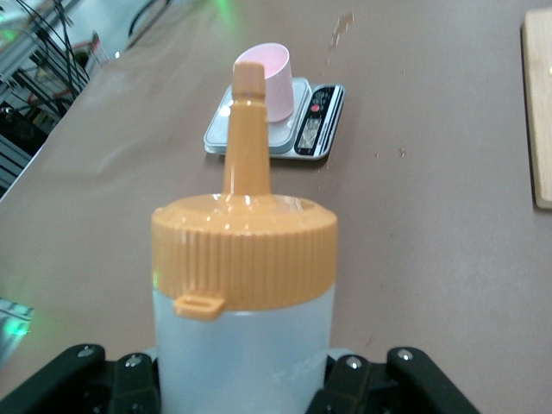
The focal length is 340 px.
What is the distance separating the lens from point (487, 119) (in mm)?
433

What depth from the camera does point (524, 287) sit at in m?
0.322

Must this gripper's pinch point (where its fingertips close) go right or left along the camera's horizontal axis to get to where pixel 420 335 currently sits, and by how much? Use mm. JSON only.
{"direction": "right", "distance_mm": 151}

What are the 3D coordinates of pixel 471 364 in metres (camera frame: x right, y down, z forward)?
(0.177, 0.143, 0.302)

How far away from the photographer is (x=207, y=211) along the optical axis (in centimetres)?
7.9

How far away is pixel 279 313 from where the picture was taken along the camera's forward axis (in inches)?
2.94

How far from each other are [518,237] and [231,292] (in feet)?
1.248

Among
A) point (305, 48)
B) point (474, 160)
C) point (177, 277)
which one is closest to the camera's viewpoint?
point (177, 277)

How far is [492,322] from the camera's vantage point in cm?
31.5

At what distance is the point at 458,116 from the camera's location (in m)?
0.449

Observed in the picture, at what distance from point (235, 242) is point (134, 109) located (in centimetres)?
71.2

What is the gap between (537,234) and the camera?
0.344 m

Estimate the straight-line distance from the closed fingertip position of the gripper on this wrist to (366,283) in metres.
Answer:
0.233

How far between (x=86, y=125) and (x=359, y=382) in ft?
2.575

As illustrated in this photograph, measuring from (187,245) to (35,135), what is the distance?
161.8 cm

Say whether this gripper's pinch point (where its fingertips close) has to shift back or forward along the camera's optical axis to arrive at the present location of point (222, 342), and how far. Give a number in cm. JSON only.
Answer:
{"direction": "back", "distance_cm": 8.9}

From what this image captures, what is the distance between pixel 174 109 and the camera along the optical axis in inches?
25.52

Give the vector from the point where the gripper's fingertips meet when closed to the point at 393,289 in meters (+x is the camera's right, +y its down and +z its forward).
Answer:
(0.135, 0.027, 0.192)

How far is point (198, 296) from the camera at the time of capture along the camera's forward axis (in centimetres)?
7.3

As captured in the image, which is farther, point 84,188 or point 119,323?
point 84,188

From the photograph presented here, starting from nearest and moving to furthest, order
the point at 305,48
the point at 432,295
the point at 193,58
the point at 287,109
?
the point at 432,295 < the point at 287,109 < the point at 305,48 < the point at 193,58

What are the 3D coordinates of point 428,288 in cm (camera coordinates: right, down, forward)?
(15.7, 8.4, 34.7)

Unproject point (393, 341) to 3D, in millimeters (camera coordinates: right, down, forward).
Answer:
(115, 132, 330)

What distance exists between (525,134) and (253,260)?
46.8 cm

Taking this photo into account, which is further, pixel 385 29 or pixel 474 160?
pixel 385 29

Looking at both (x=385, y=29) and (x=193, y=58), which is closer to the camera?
(x=385, y=29)

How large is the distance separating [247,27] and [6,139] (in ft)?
3.623
